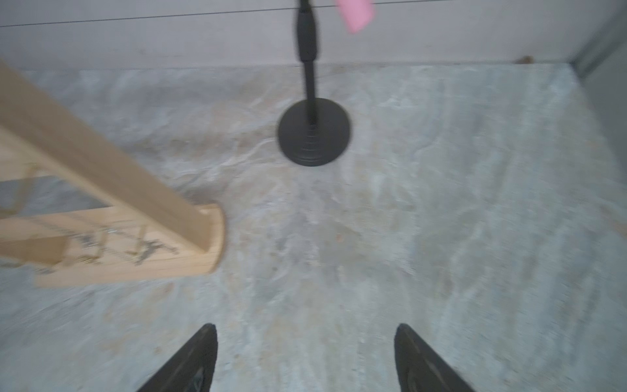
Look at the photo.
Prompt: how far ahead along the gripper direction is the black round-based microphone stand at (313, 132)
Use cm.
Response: 28.6 cm forward.

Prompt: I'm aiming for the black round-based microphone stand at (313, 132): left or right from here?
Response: Going by the photo, right.

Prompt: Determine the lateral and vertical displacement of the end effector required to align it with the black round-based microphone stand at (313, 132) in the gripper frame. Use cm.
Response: The gripper should go 1.2 cm right and 3.3 cm up.

